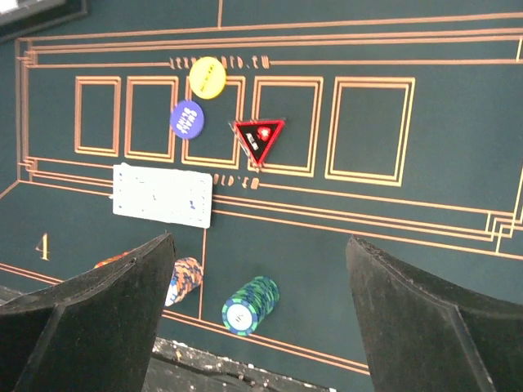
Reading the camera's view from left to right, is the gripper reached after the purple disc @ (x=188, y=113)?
Yes
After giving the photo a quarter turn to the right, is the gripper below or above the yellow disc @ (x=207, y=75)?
Below
